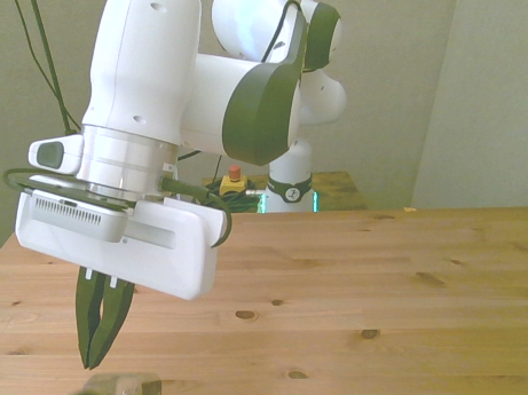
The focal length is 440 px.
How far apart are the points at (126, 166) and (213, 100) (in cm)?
11.2
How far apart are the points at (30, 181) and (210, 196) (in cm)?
17.0
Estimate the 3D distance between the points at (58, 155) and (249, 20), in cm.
31.2
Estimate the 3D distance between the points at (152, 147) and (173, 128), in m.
0.028
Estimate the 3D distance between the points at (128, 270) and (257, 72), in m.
0.213
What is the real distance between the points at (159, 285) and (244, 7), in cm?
37.7
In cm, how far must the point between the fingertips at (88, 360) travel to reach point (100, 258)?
10.7
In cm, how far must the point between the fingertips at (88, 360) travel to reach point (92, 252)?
11.0
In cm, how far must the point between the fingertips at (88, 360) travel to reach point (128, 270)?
11.0
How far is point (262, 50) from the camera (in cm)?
55.5
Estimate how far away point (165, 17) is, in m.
0.339
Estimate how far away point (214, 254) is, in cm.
38.1
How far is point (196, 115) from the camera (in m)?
0.417
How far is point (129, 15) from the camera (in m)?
0.336
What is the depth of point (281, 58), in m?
0.455
